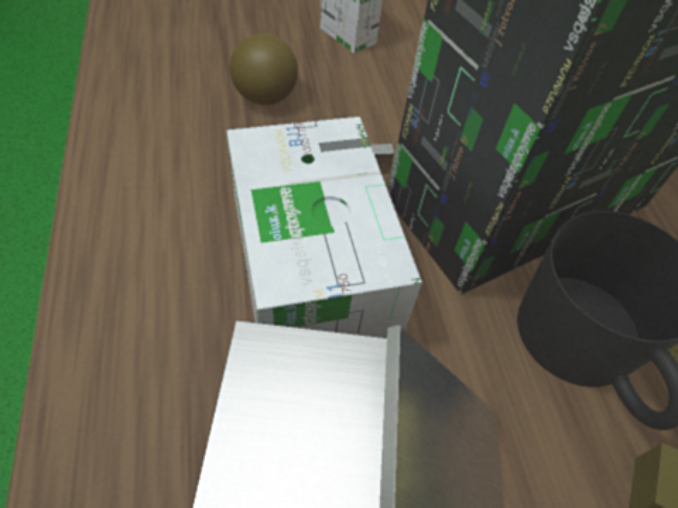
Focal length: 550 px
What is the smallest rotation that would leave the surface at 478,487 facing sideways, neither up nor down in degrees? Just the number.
39
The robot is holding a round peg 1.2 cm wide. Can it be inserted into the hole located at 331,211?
yes
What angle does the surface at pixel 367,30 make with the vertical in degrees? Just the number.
0
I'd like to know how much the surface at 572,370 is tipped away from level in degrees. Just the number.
85
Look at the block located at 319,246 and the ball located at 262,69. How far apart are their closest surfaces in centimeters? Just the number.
8.3
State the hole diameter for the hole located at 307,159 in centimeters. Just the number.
0.9
